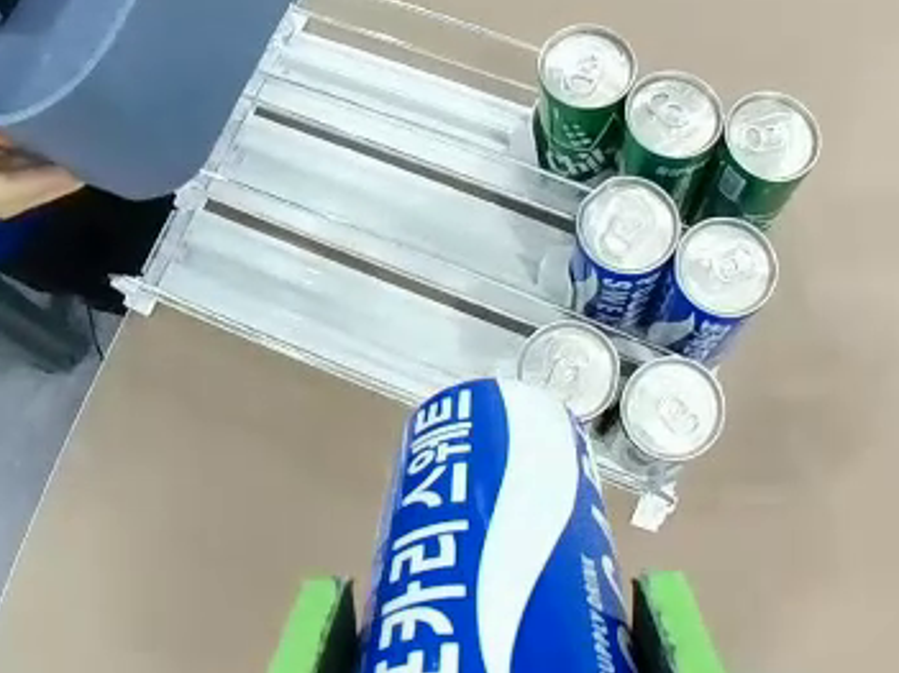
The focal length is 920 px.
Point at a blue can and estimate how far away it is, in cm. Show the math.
Position in the image: (628, 223)
Endpoints: (578, 237), (663, 265)
Apparent size = sqrt((663 - 578)^2 + (265 - 237)^2) = 89 px
Physical size: about 4.4 cm
Distance = focal length * physical size / apparent size = 920 * 4.4 / 89 = 45.5 cm
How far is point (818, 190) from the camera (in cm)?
60.1
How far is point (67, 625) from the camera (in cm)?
54.9
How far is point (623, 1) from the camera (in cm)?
64.1
